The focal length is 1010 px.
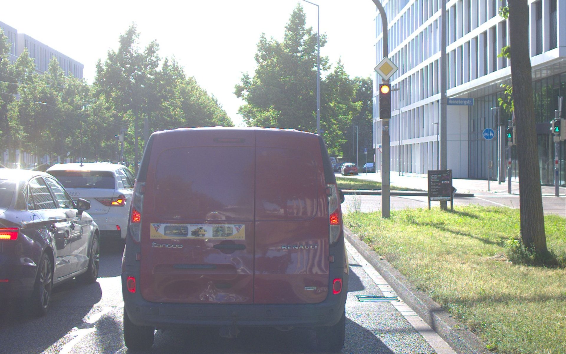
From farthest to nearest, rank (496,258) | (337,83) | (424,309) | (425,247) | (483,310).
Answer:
(337,83), (425,247), (496,258), (424,309), (483,310)

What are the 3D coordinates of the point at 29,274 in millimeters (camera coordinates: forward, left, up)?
(9130, 2272, -906)

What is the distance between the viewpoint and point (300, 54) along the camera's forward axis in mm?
67538

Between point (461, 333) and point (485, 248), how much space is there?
8.11 meters

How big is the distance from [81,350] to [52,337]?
0.68 meters

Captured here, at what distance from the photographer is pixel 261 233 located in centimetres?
747

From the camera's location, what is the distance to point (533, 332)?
8.21 metres

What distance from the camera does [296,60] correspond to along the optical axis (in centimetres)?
6616

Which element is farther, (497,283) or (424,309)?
(497,283)

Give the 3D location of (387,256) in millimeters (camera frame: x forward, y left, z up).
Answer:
(15138, -1599, -1234)

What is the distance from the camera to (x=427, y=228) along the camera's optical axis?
66.4ft

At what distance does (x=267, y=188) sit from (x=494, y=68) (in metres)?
62.2

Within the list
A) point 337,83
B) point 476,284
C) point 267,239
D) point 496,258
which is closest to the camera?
point 267,239

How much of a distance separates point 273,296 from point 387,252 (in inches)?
317

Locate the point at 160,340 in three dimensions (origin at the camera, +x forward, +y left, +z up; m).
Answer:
(8.22, 0.98, -1.35)

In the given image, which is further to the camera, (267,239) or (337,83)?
(337,83)

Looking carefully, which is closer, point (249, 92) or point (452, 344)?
point (452, 344)

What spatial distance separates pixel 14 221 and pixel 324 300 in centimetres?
321

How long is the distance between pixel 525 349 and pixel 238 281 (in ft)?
7.16

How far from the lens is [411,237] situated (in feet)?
58.2

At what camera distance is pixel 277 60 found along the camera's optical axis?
6894 centimetres

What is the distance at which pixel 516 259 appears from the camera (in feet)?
44.6

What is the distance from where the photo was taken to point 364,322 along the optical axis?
9.68 metres
